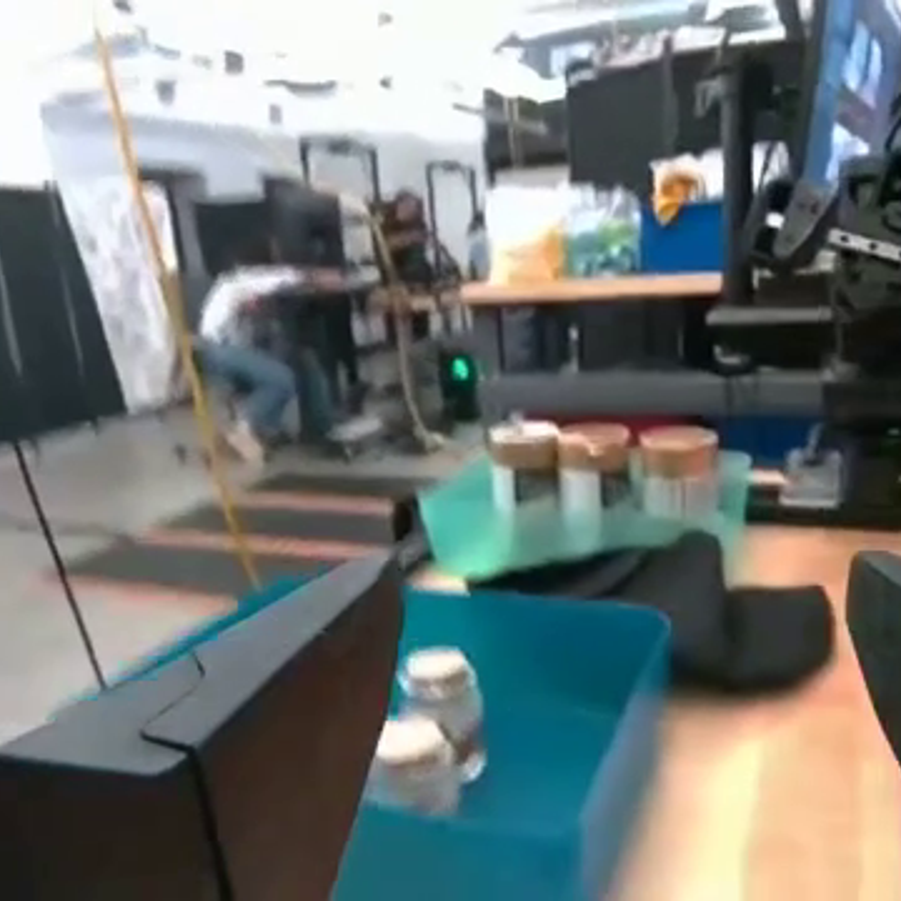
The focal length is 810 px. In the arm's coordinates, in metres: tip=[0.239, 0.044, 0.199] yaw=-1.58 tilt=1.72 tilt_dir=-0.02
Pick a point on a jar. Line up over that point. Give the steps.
Jar: at (441, 677)
Spot straight below the gripper: below the image
Error right in the image ~ -0.072 m
Error up in the image ~ 0.269 m
Image right, in the arm's axes = (cos(yaw), sin(yaw)) = (cos(-1.58), sin(-1.58)) = (-0.009, -1.000)
Image up, in the arm's axes = (-sin(yaw), cos(yaw)) = (1.000, -0.009)
Move = error right * image right + error up * image up = -0.072 * (-0.009, -1.000) + 0.269 * (1.000, -0.009) = (0.270, 0.070) m
New position = tip + move = (0.239, 0.044) + (0.270, 0.070) = (0.509, 0.114) m
Distance to move = sqrt(0.270**2 + 0.070**2) = 0.279 m
Lined up to begin with (within 0.02 m)? 0.279 >= 0.02, so no
